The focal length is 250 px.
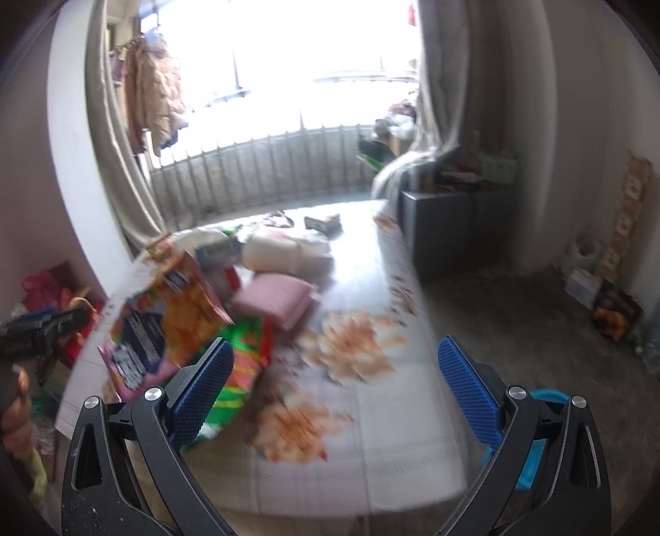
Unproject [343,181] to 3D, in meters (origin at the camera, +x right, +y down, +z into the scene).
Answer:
(0.066, -0.822, 2.195)

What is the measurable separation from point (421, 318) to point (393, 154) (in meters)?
1.46

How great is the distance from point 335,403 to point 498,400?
208 millimetres

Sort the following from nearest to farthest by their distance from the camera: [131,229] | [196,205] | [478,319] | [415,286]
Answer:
[415,286], [478,319], [131,229], [196,205]

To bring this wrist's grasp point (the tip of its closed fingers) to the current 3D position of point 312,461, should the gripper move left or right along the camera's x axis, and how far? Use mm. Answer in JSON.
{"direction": "left", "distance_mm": 24}

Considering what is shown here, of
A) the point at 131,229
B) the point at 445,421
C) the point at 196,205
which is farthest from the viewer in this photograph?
the point at 196,205

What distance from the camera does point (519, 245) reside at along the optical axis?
1074 mm

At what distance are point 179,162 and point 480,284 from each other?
251.6cm

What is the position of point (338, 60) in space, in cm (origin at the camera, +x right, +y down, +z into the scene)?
(1.3, -183.7, 163.7)

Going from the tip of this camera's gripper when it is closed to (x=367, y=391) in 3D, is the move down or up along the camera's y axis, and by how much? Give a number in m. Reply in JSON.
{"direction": "down", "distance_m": 0.089}

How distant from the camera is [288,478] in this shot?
6.88 inches

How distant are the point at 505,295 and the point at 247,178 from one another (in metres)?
2.14

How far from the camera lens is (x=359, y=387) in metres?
0.25

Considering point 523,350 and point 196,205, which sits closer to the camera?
point 523,350

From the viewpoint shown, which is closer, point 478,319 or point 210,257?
point 210,257

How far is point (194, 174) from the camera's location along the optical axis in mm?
1967

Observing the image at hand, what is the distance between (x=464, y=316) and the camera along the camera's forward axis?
3.032 feet

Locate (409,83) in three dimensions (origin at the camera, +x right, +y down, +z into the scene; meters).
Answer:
(0.637, -1.643, 1.696)

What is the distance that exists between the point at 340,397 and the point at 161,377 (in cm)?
21.9

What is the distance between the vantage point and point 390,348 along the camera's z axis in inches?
11.37

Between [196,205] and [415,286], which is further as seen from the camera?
[196,205]

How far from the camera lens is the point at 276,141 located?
75.92 inches

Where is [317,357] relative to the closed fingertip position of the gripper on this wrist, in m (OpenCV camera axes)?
(-0.024, 0.064, 0.162)

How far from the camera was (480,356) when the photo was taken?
2.494 ft

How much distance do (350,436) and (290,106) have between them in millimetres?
2222

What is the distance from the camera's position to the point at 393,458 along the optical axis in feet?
0.60

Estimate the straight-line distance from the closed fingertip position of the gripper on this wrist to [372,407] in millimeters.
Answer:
147
